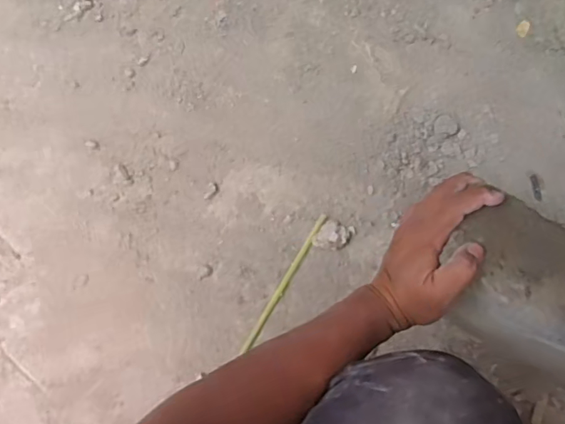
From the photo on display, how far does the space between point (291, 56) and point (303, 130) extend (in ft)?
0.389

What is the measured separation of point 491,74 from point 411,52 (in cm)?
11.4

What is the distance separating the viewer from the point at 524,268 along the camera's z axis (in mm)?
420

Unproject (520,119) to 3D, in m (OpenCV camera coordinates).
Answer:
(0.321, -0.125, 0.631)

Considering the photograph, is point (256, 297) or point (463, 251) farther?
point (256, 297)

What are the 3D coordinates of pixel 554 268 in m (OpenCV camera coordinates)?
(0.242, 0.050, 0.422)

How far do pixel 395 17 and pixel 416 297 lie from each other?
43.6cm

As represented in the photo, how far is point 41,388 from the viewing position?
0.802 meters

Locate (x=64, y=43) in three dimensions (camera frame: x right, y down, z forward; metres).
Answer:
(-0.382, -0.304, 0.927)

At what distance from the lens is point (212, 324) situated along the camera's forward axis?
2.507ft

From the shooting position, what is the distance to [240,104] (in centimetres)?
79.7

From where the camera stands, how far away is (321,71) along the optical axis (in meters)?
0.735

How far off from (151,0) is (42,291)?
527mm

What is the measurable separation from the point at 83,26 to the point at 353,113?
54.6cm

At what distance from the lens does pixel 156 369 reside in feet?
2.523

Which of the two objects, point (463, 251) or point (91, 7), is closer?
point (463, 251)

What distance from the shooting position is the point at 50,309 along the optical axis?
831 millimetres

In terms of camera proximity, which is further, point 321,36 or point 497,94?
point 321,36

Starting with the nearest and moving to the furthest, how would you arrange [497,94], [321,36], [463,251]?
1. [463,251]
2. [497,94]
3. [321,36]

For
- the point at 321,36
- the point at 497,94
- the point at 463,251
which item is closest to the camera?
the point at 463,251

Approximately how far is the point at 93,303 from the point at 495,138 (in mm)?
643

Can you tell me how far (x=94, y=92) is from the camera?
2.882 feet

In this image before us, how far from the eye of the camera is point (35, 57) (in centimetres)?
92.8
